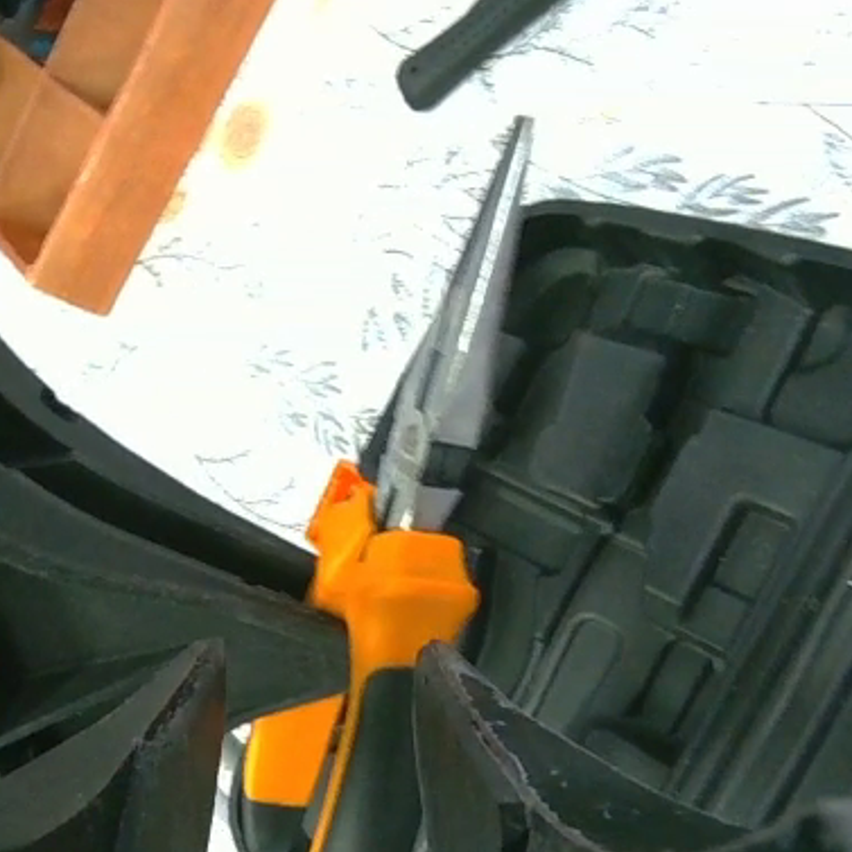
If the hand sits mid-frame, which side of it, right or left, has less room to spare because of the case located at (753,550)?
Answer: right
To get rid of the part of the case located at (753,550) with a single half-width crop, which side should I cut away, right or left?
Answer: right
